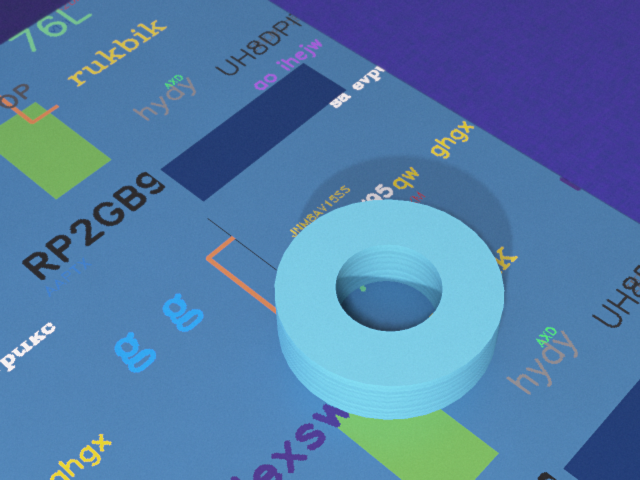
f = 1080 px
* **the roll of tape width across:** 6.6 centimetres
